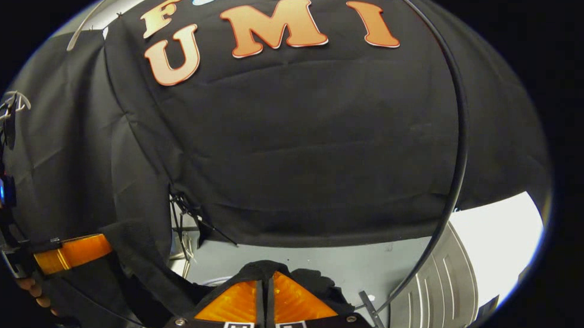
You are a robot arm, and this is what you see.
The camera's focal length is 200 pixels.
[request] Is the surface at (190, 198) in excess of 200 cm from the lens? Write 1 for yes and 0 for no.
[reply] 0
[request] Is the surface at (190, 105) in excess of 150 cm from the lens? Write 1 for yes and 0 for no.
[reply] 0
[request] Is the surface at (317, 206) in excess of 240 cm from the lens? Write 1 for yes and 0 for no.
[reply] 0
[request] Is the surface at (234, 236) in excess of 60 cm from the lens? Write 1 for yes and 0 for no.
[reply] 1
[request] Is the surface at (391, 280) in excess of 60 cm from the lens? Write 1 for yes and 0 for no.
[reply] 1
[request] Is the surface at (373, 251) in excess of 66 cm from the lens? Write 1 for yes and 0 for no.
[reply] 1
